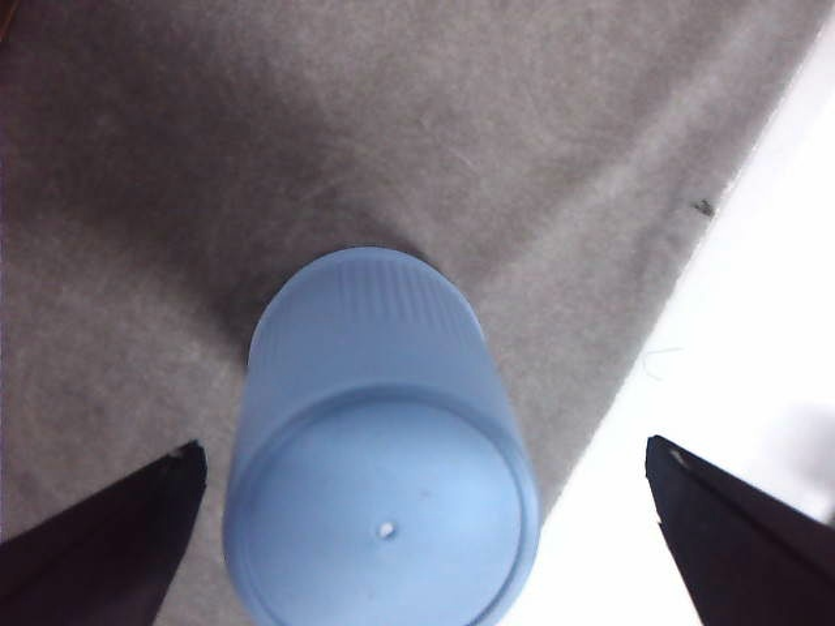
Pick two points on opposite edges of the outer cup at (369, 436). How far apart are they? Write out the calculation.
Actual span ≈ 5.2 cm
Edge pixels: (238, 436), (518, 436)
Span in pixels = 518 - 238 = 280 px
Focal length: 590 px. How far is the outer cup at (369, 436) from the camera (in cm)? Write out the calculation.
Depth = focal length · actual span / span in pixels = 590 · 5.2 / 280 = 11.0 cm
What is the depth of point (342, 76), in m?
0.213
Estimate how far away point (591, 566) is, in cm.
26.0
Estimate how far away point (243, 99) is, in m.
0.210
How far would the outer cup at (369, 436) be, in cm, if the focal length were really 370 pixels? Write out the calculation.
Depth = focal length · actual span / span in pixels = 370 · 5.2 / 280 = 6.9 cm
